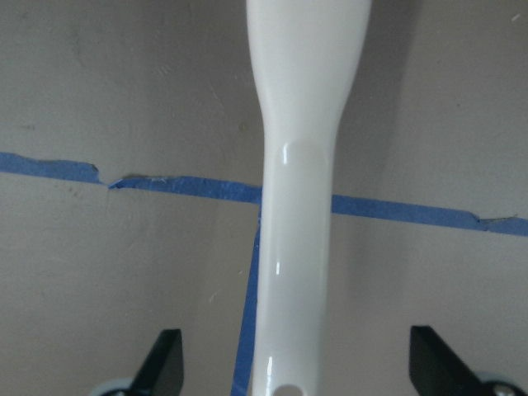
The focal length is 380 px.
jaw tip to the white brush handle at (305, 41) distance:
11.5cm
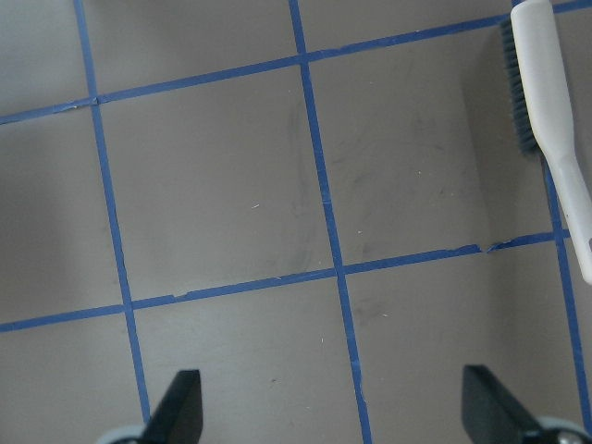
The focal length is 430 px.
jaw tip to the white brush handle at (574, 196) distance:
34.9cm
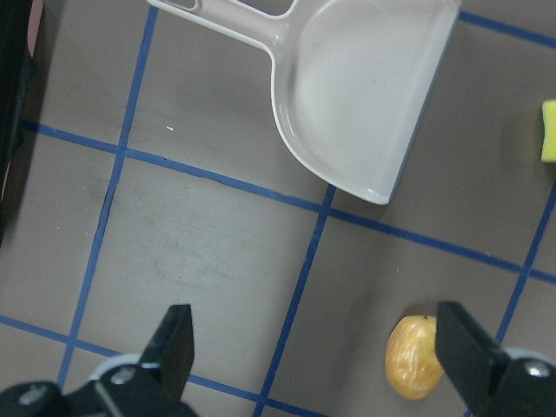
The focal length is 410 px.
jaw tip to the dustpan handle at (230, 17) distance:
33.7cm
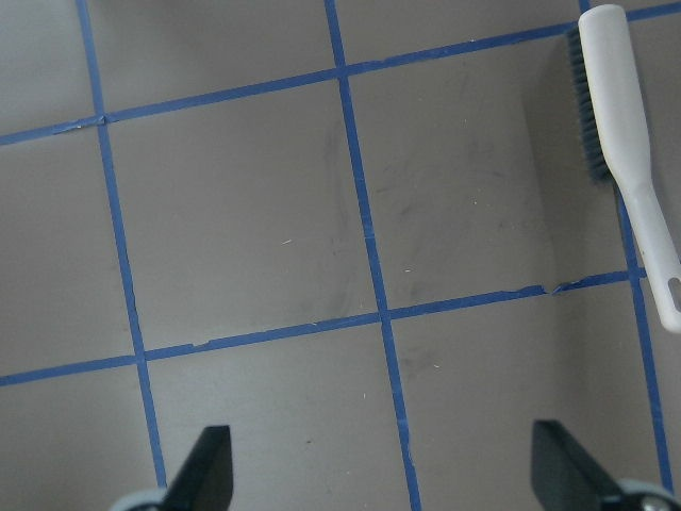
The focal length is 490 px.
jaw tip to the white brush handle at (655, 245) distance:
34.2cm
